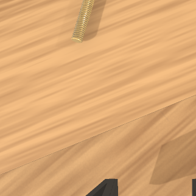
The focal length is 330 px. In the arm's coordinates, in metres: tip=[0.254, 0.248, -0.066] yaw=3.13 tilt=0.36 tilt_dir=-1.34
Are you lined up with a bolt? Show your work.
Bolt: at (86, 7)
Going straight down, the gripper lands at: (157, 193)
Gap right in the image: about -0.036 m
Gap up in the image: about 0.093 m
Image right, in the arm's axes = (cos(yaw), sin(yaw)) = (cos(3.13), sin(3.13)) = (-1.000, 0.012)
Image up, in the arm's axes = (-sin(yaw), cos(yaw)) = (-0.012, -1.000)
Move = gap right * image right + gap up * image up = -0.036 * (-1.000, 0.012) + 0.093 * (-0.012, -1.000) = (0.035, -0.093) m
Goal = tip + move = (0.254, 0.248) + (0.035, -0.093) = (0.289, 0.155) m
Length of the move = sqrt(0.035^2 + (-0.093)^2) = 0.099 m
Lined up (within 0.02 m)? 0.099 >= 0.02, so no
